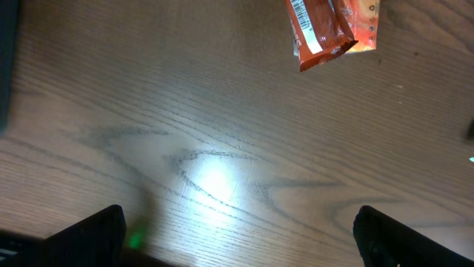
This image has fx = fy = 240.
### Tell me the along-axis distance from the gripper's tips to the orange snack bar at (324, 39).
13.7 centimeters ahead.

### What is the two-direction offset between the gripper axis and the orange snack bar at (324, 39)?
Shift 7.0 centimeters to the right and 5.5 centimeters up.

